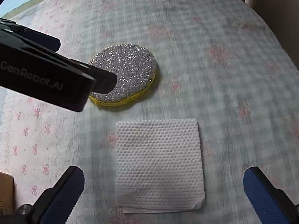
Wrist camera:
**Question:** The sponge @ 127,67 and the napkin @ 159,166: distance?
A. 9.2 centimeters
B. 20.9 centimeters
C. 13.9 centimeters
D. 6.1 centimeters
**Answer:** C. 13.9 centimeters

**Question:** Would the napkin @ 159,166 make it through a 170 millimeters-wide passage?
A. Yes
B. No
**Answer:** A. Yes

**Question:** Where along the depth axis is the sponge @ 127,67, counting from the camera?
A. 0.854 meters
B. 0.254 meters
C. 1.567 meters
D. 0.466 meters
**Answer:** B. 0.254 meters

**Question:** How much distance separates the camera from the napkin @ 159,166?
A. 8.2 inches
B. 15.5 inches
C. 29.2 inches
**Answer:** A. 8.2 inches

